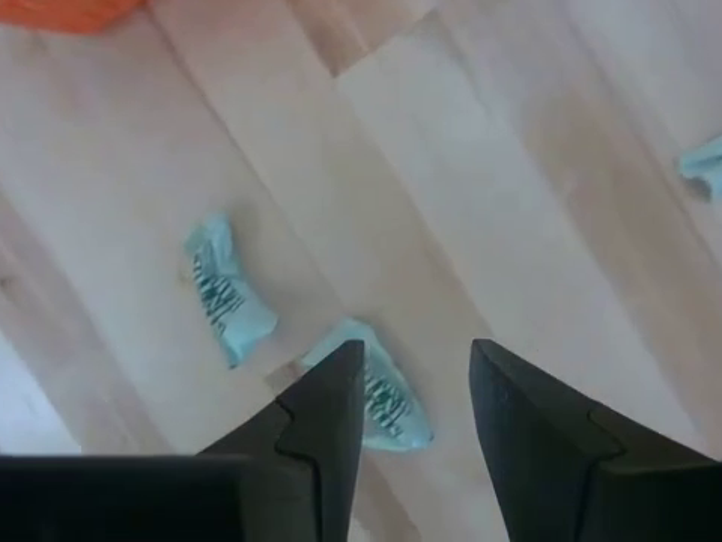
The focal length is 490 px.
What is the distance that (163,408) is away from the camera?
20.6 centimetres

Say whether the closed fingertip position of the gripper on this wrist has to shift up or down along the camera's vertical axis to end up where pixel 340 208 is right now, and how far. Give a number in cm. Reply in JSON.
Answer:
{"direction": "up", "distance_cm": 4.3}

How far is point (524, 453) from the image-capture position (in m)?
0.077

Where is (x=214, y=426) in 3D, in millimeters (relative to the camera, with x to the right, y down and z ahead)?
(-61, 65, 204)

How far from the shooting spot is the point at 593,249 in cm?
17.4

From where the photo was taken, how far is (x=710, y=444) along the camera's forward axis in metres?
0.176

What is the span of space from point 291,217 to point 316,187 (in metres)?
0.015

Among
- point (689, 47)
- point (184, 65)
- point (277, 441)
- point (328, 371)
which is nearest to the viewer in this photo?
point (277, 441)

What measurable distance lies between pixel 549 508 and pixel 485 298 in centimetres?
11.7

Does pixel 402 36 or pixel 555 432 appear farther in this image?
pixel 402 36

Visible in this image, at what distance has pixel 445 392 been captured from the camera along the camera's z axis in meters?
0.188

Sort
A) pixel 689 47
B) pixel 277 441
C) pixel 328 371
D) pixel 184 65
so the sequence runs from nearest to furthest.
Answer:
1. pixel 277 441
2. pixel 328 371
3. pixel 689 47
4. pixel 184 65

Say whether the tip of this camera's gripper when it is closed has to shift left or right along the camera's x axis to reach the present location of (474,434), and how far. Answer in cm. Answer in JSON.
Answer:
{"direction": "right", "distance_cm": 3.2}

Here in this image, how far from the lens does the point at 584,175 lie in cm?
17.1

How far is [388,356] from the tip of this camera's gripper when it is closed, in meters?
0.082

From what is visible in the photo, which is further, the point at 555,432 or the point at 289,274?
the point at 289,274

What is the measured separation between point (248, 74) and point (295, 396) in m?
0.146

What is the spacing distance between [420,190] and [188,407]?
5.13 inches

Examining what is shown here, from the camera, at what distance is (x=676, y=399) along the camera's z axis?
17.6 centimetres

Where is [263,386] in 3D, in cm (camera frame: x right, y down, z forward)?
(-3.9, 4.7, 19.8)

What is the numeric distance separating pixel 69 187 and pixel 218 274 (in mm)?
74

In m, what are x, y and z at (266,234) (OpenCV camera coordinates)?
(-0.036, -0.014, 0.190)

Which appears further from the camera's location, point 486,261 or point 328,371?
point 486,261

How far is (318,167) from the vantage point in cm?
18.4

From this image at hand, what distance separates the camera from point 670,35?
0.161 metres

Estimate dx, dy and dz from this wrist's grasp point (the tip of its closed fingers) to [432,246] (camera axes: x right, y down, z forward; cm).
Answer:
(1.4, -2.9, 7.3)

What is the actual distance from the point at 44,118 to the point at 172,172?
0.192 feet
